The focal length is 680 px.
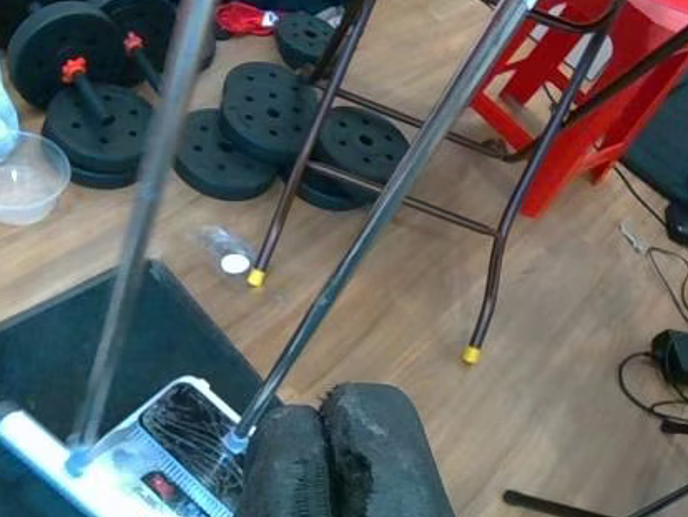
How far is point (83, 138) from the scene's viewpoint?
1.06 meters

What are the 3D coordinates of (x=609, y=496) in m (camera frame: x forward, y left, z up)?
(1.112, -0.434, -0.391)

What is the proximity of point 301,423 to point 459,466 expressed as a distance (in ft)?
3.30

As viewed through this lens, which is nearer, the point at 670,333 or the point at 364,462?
the point at 364,462

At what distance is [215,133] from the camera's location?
122.0 centimetres

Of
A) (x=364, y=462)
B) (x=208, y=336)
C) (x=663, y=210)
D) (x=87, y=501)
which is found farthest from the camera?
(x=663, y=210)

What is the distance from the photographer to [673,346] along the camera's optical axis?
1347 mm

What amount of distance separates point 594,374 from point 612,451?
15.0 cm

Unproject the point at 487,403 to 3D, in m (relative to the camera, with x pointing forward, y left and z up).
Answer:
(1.134, -0.240, -0.242)

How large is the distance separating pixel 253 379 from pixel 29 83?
596mm

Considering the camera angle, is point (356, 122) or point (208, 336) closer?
point (208, 336)

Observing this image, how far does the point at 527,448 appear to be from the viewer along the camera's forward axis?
110.8 centimetres

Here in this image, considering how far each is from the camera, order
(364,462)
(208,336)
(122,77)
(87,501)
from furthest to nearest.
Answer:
(122,77)
(208,336)
(87,501)
(364,462)

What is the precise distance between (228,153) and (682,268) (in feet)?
3.45

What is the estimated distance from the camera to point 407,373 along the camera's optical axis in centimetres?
110.8

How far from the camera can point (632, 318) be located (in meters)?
1.40

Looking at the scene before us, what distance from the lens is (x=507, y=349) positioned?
1225 mm

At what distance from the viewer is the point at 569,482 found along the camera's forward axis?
1.10 m

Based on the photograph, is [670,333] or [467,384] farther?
[670,333]

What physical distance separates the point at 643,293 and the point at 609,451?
0.43m

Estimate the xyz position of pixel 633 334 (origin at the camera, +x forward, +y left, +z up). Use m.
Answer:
(1.375, -0.574, -0.153)

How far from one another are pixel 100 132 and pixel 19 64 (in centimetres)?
15.5

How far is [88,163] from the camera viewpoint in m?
1.05
